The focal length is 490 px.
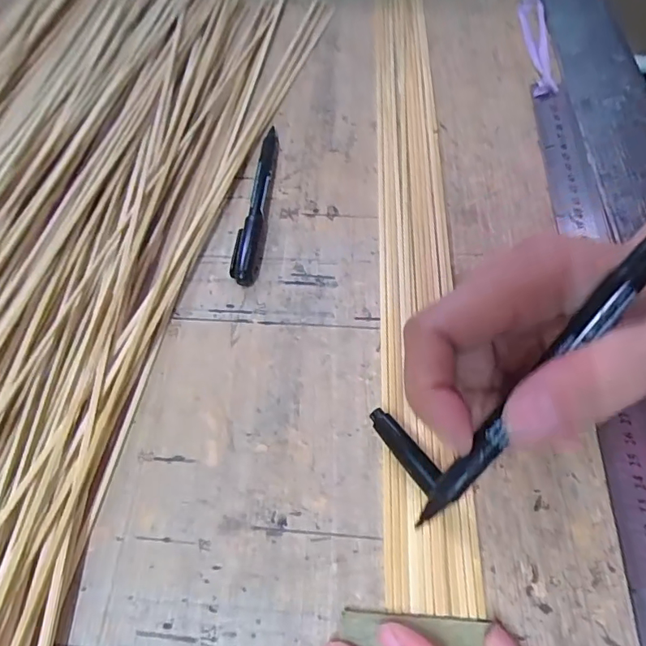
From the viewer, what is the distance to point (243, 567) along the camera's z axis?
0.653 feet

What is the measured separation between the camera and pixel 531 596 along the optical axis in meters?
0.193

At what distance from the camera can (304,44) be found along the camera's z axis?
15.46 inches

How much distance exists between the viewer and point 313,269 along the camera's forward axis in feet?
0.915

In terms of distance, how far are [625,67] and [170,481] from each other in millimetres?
432

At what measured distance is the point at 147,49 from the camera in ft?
1.154

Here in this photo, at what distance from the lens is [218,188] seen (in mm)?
314

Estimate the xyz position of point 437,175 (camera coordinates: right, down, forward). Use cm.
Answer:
(7.4, -9.4, 31.5)

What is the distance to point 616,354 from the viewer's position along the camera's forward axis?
138mm

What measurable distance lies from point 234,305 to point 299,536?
0.122m

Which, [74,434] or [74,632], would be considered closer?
[74,632]

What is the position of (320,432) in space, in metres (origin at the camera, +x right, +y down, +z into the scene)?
(-0.001, 0.051, 0.228)

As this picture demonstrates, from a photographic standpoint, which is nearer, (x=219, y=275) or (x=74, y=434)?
(x=74, y=434)

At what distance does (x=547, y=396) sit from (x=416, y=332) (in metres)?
0.042

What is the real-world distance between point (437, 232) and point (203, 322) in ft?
0.478

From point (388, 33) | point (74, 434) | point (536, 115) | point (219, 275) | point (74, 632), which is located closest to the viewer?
point (74, 632)

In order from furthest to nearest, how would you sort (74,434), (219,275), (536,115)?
(536,115) → (219,275) → (74,434)

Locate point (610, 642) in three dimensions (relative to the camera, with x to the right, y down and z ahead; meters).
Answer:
(0.108, 0.120, 0.184)

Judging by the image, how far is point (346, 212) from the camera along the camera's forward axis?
0.301 metres

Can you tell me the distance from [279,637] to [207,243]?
203 millimetres

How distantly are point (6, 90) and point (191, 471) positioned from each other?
270mm

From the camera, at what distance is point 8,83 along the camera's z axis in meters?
0.312

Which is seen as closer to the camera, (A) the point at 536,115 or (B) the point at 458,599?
(B) the point at 458,599
